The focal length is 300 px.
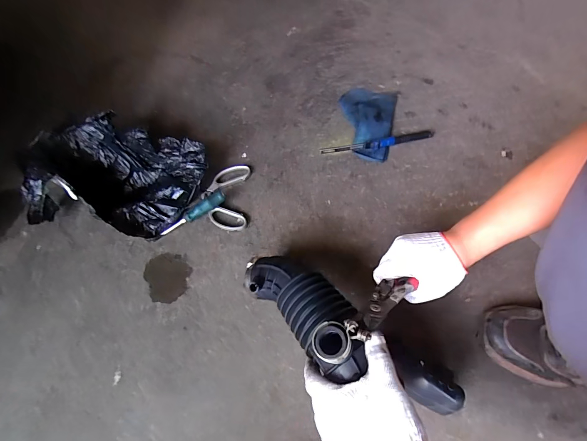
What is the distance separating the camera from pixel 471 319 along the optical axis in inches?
21.20

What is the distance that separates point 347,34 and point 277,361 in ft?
3.611

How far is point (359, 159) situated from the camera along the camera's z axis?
723 millimetres

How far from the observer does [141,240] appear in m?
0.641

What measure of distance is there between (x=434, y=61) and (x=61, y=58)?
4.132ft

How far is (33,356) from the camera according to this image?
1.777ft

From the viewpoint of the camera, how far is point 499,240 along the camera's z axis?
1.345ft

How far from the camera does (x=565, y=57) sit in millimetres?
968

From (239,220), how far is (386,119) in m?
0.466

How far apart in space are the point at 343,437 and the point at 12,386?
57.5cm

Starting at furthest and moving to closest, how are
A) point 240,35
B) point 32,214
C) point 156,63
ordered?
point 240,35
point 156,63
point 32,214

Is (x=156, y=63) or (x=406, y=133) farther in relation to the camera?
(x=156, y=63)

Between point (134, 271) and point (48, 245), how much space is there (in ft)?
0.717

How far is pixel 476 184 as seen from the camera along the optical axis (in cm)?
68.7

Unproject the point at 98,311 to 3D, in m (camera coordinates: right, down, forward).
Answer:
(-0.374, 0.176, 0.578)

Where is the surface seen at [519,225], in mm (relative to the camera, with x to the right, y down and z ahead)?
(299, 7, 398)

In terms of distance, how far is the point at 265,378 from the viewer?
0.501m

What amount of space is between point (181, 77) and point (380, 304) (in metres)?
0.924

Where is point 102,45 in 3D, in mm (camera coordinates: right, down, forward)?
(-691, -632, 1089)

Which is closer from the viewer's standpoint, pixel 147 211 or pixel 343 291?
pixel 343 291

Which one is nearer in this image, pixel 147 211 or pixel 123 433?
pixel 123 433

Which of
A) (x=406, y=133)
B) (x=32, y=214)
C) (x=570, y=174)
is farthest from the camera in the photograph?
(x=406, y=133)

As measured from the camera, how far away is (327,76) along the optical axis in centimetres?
92.0
